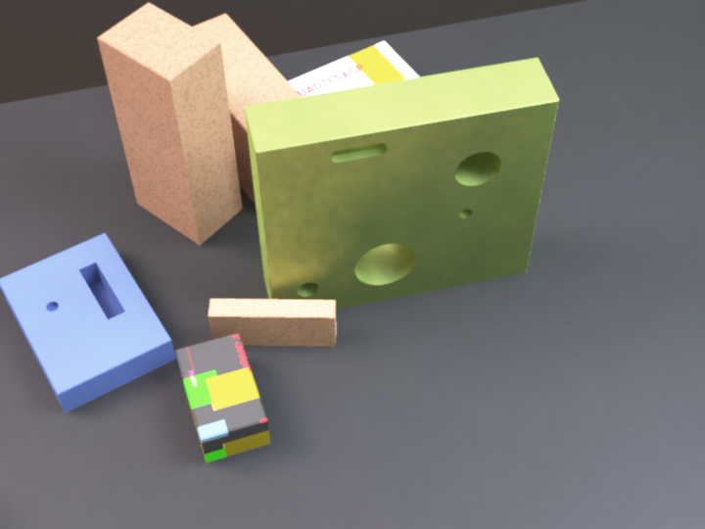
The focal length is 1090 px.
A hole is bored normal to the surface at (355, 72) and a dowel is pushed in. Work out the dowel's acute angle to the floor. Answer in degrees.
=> 90
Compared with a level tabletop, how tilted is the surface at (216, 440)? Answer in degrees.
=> 89
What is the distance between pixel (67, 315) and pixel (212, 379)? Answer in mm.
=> 94
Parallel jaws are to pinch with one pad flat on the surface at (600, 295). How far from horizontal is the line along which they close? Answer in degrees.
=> 90
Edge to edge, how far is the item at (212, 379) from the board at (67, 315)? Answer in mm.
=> 11
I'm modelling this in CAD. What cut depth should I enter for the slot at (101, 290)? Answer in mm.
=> 17
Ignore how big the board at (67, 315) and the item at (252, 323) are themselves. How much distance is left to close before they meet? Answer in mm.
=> 22
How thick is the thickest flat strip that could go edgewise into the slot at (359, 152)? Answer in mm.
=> 8
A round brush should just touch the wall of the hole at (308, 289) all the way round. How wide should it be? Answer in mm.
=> 12
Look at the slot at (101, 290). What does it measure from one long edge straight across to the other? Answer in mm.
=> 10
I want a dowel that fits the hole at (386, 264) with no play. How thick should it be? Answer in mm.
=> 35
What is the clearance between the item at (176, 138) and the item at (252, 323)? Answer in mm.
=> 61
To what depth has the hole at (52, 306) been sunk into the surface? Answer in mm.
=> 4
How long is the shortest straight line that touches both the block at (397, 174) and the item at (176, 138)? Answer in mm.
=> 46
